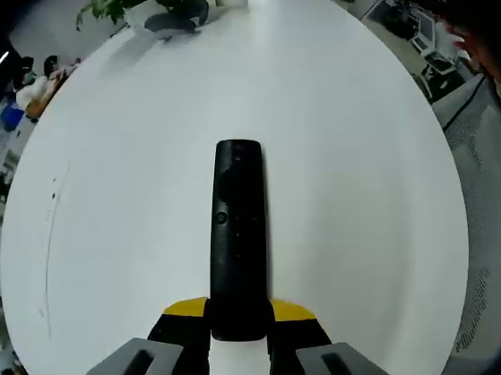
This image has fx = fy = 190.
### How wide is the long black remote control, for grasping purposes? [millimeters] Reply in plain English.
That'd be about 37 millimeters.

### How far into the scene is the long black remote control, counting from the camera? [millimeters] Reply in plain English.
Maybe 105 millimeters.

